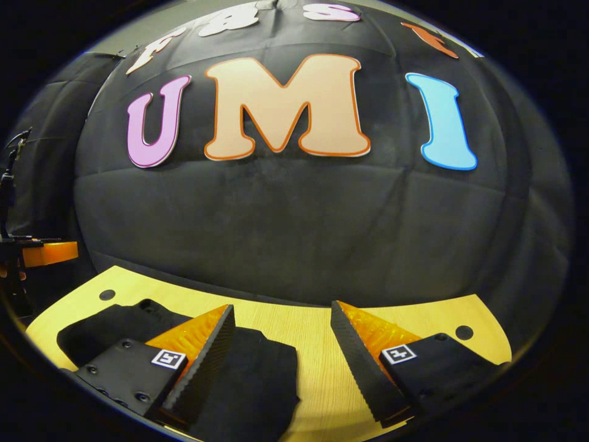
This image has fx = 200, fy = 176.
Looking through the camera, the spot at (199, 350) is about 72 millimetres away.
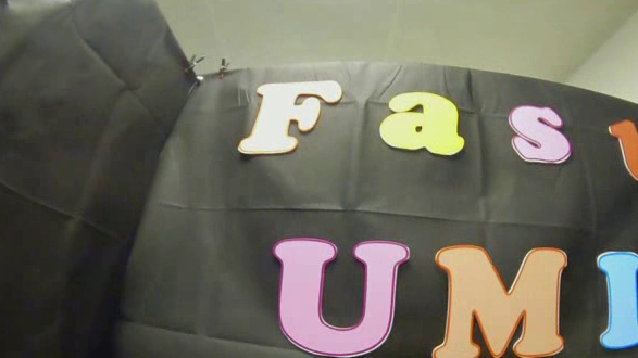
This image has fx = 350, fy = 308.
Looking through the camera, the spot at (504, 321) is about 588 millimetres away.
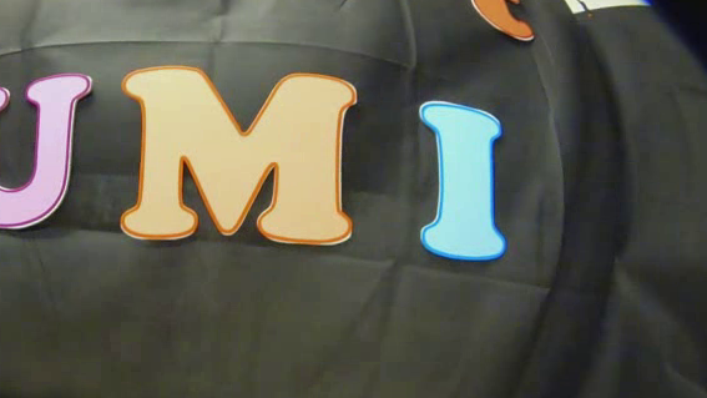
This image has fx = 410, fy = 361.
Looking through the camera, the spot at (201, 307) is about 556 millimetres away.
